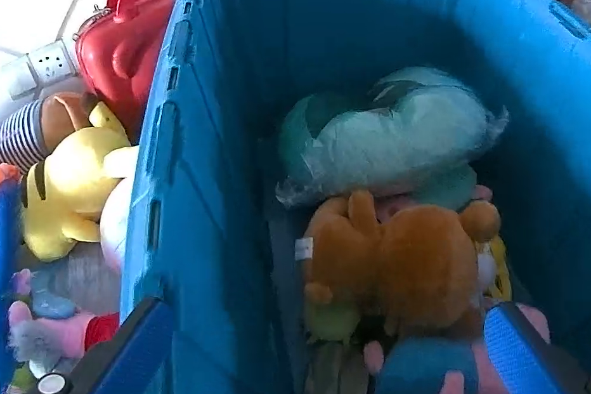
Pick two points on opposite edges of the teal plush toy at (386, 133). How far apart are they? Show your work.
Physical span ≈ 27.6 cm
Opposite edges: (278, 142), (505, 124)
Span in pixels = sqrt((505 - 278)^2 + (142 - 124)^2) = 228 px
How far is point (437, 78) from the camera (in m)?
0.50
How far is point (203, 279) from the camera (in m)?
0.21
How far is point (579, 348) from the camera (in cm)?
34.8
